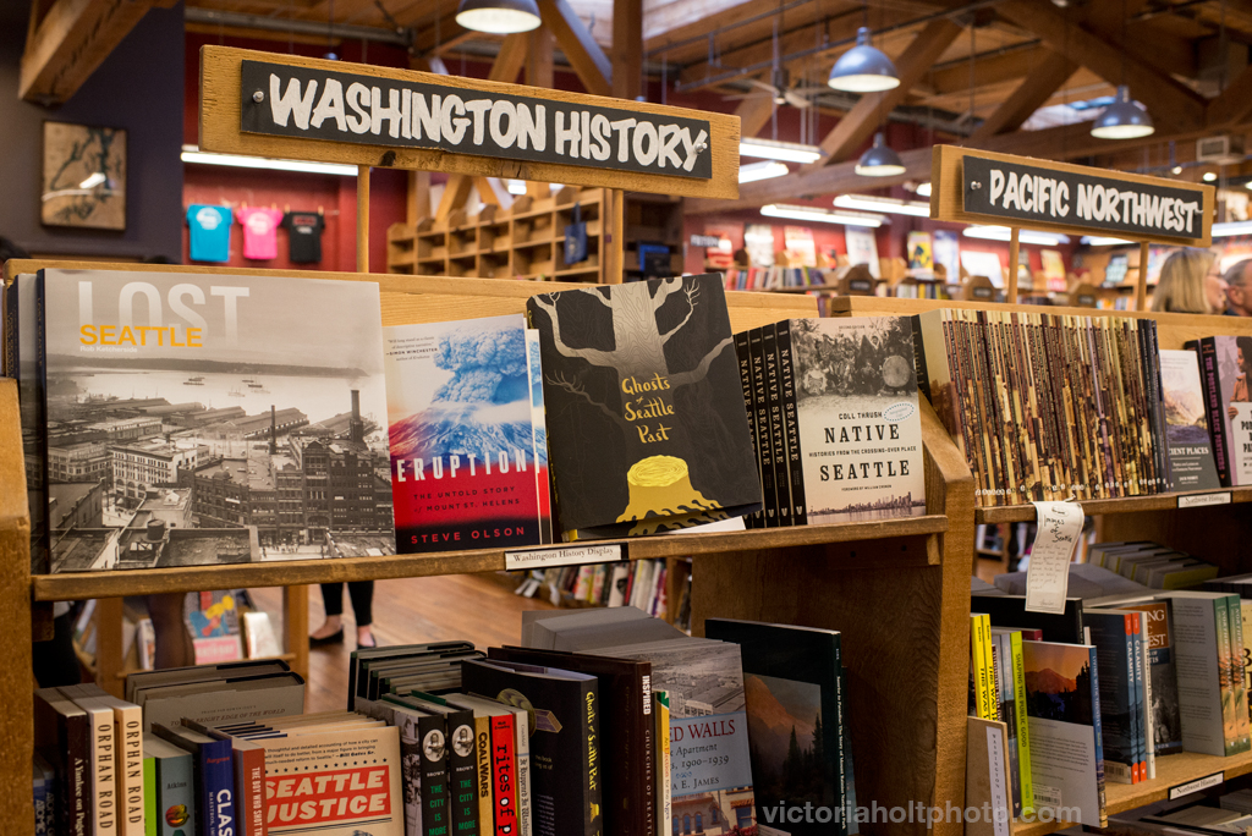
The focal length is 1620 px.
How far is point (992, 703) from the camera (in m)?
1.625
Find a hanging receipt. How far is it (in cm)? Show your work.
Position in the image: (1052, 556)
Edge pixels: (1042, 611), (1061, 502)
Span in the image = √((1061 − 1042)² + (611 − 502)²) = 111 px
Physical span ≈ 11.3 cm
Depth = focal length × physical span ÷ span in the image = 1620 × 11.3 ÷ 111 = 164.9 cm
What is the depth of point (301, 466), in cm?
132.7
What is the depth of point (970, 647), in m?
1.608
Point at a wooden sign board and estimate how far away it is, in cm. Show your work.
Position in the image: (460, 125)
Edge pixels: (201, 95), (737, 159)
Span in the image = √((737 − 201)² + (159 − 95)²) = 540 px
Physical span ≈ 51.0 cm
Depth = focal length × physical span ÷ span in the image = 1620 × 51.0 ÷ 540 = 153.0 cm
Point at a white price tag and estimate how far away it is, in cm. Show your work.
Position in the image: (565, 556)
Edge pixels: (505, 561), (625, 551)
Span in the image = √((625 − 505)² + (561 − 551)²) = 120 px
Physical span ≈ 10.3 cm
Depth = focal length × physical span ÷ span in the image = 1620 × 10.3 ÷ 120 = 139.1 cm
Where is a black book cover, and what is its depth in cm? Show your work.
Position in the image: (643, 407)
Edge pixels: (621, 284), (666, 529)
Span in the image = √((666 − 621)² + (529 − 284)²) = 249 px
Physical span ≈ 22.5 cm
Depth = focal length × physical span ÷ span in the image = 1620 × 22.5 ÷ 249 = 146.4 cm
